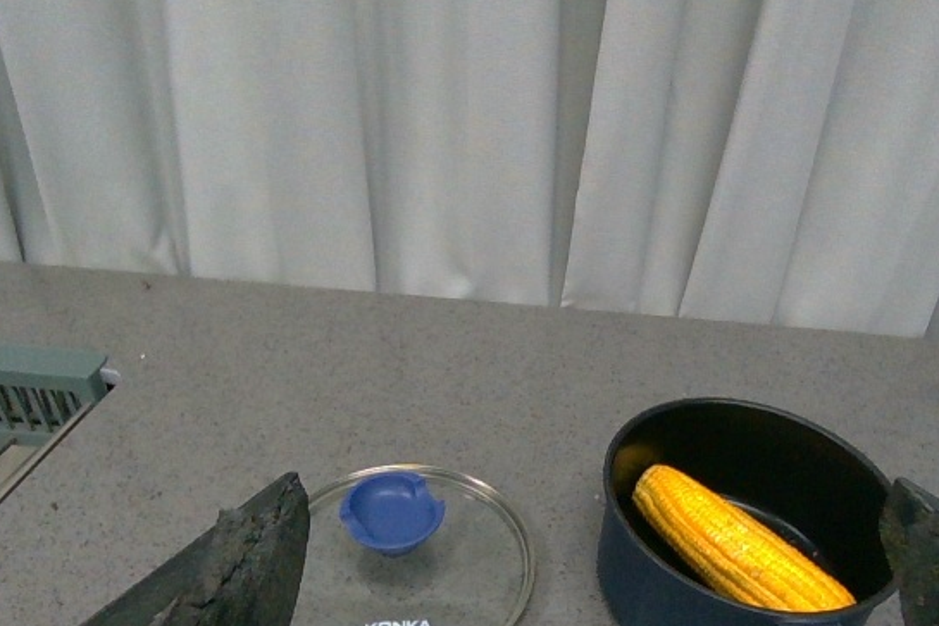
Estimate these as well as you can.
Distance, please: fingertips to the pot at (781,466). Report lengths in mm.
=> Approximately 388 mm.
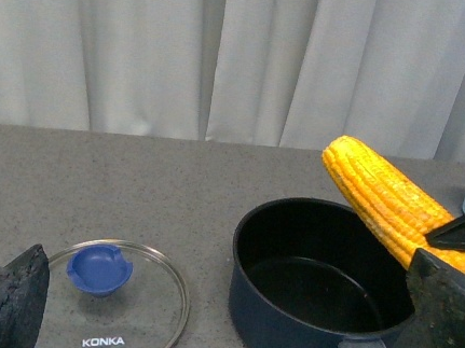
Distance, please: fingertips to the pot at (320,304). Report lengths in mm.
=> Approximately 373 mm.
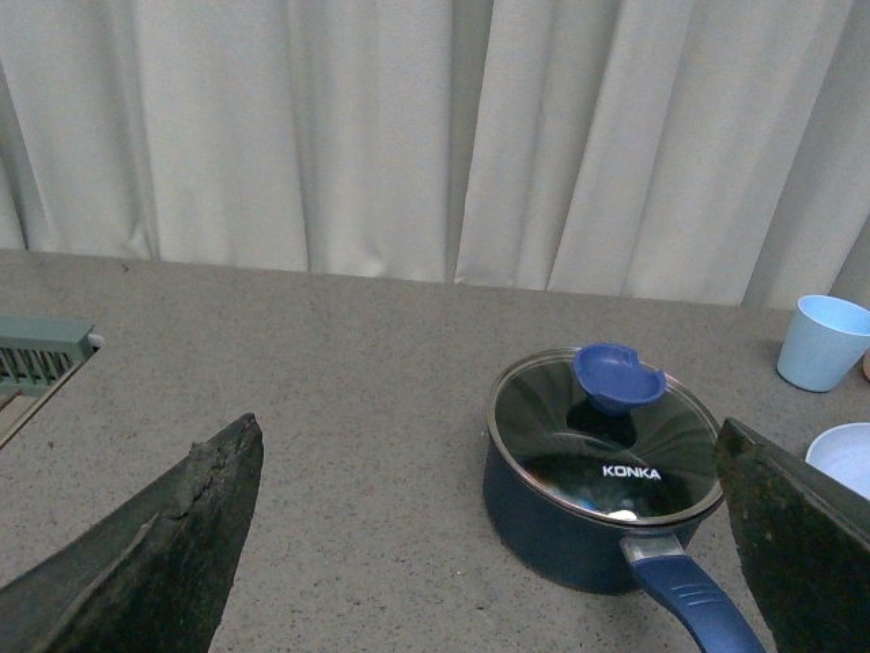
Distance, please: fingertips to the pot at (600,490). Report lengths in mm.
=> Approximately 257 mm.
